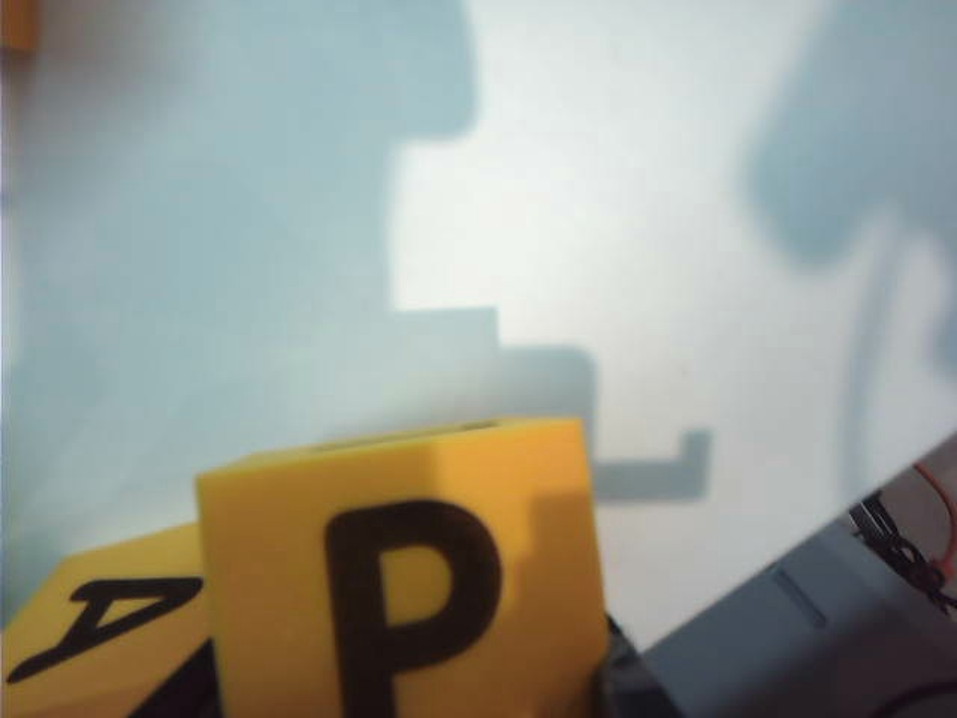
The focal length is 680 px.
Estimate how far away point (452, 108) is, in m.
0.13
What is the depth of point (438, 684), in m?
0.09
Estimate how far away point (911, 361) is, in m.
0.16
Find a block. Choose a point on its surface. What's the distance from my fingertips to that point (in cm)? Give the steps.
Where the fingertips would meet: at (424, 633), depth ≈ 9.5 cm
Block: at (397, 575), depth ≈ 8.6 cm
Forward = object depth - fingertip depth = 8.6 - 9.5 = -0.9 cm
Right of the fingertips ≈ -0.3 cm
Down from the fingertips ≈ -1.1 cm
Straight-line distance = √(forward² + right² + down²) = √((-0.9)² + (-0.3)² + (-1.1)²) = 1.5 cm
